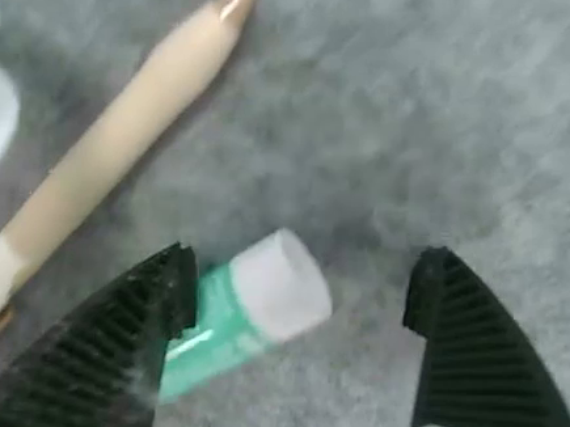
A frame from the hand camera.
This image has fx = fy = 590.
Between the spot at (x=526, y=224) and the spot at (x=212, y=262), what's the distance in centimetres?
6.5

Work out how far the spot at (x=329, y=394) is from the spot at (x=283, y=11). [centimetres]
9.1

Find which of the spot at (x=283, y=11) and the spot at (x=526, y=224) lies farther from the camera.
spot at (x=526, y=224)

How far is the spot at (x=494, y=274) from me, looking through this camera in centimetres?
13.1

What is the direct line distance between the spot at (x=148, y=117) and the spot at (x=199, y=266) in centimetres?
3.8

